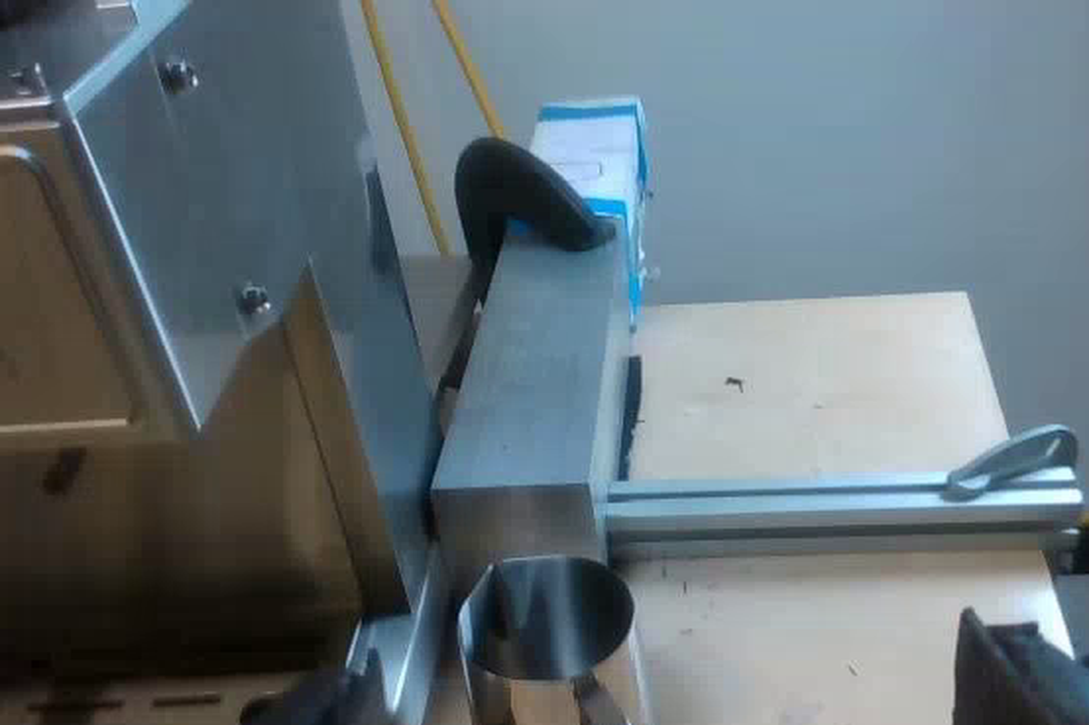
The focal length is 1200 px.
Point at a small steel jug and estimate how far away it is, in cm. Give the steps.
Location: (557, 690)
Opposite edges: (470, 707), (643, 681)
Size in the image = sqrt((643 - 470)^2 + (707 - 681)^2) = 175 px
Physical size ≈ 6.9 cm
Distance from the camera = focal length * physical size / size in the image = 1200 * 6.9 / 175 = 47.3 cm
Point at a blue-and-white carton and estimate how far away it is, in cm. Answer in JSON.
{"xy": [592, 158], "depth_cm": 87.5}
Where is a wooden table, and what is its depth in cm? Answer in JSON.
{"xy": [826, 391], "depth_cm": 74.4}
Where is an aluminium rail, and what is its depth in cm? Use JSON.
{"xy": [846, 511], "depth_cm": 60.6}
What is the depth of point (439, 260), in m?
0.821
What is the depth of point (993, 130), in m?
1.166
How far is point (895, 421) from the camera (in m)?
0.714
